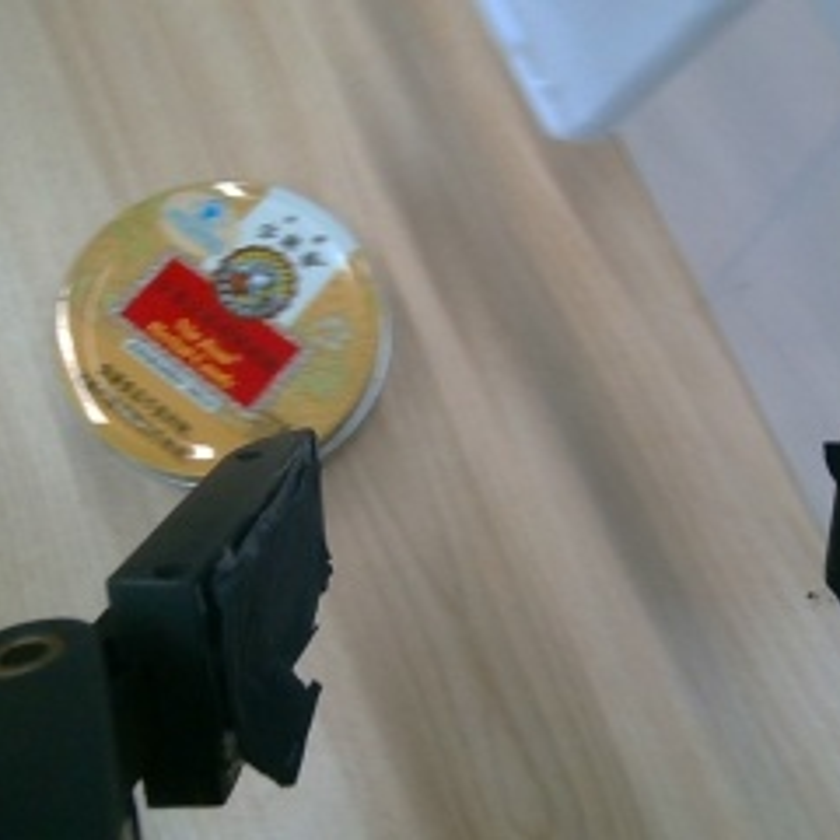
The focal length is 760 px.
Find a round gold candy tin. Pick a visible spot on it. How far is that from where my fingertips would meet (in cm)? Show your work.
Where the fingertips would meet: pixel (573, 464), depth: about 11.2 cm
Round gold candy tin: pixel (222, 327), depth: about 16.5 cm
Ahead = object depth - fingertip depth = 16.5 - 11.2 = 5.3 cm
Right of the fingertips: about -7.2 cm
Down from the fingertips: about -2.7 cm
Straight-line distance = sqrt(ahead^2 + right^2 + down^2) = sqrt(5.3^2 + (-7.2)^2 + (-2.7)^2) = 9.3 cm
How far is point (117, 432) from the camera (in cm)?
15.8
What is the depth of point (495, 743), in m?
0.17
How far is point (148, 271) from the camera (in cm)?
16.7
